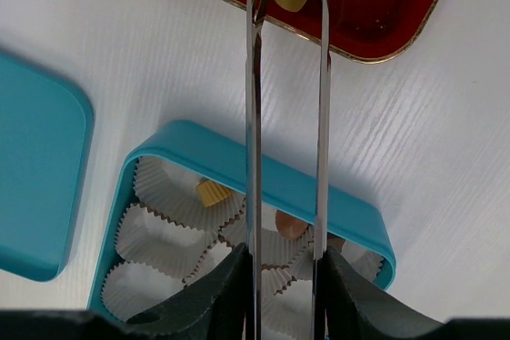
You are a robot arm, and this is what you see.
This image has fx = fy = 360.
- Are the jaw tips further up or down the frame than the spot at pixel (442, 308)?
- In the frame, the jaw tips appear further up.
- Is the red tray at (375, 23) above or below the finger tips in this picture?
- The red tray at (375, 23) appears above the finger tips in the picture.
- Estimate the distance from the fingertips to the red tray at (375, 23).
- 150 millimeters in a straight line.
